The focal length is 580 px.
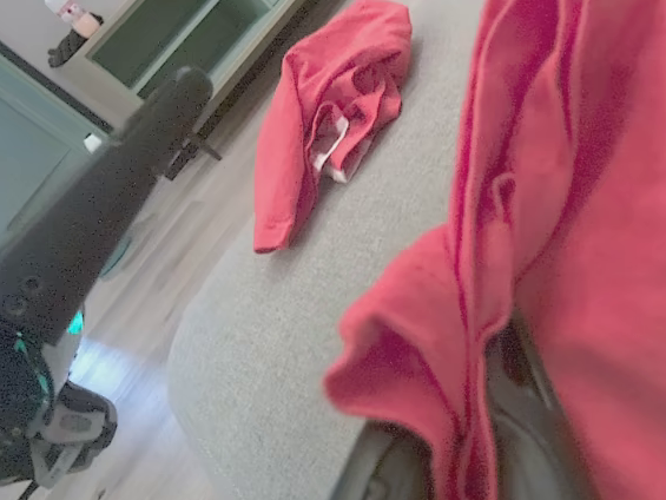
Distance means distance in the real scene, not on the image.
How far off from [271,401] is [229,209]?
5.129ft

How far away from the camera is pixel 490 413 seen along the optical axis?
73 millimetres

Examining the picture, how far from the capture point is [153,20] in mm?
2156

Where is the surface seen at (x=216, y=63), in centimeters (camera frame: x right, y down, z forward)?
(-40.6, -67.2, 224.8)

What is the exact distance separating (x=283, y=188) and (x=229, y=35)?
202.3cm

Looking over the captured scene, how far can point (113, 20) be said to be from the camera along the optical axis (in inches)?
81.41

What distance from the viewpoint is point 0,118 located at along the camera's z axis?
9.857 ft

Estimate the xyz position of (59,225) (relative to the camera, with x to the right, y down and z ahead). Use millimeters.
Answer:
(-91, -8, 221)

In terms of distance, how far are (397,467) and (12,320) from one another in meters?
0.188

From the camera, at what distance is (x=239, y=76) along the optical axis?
2.188m

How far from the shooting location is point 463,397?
7.9 cm

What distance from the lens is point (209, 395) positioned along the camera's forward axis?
39.2cm

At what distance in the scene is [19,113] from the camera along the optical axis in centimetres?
303.2

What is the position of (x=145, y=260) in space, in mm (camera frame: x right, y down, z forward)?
(-617, 37, 2143)

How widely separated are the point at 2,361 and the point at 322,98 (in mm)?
257

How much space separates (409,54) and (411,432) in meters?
0.381

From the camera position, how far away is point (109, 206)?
0.223 m
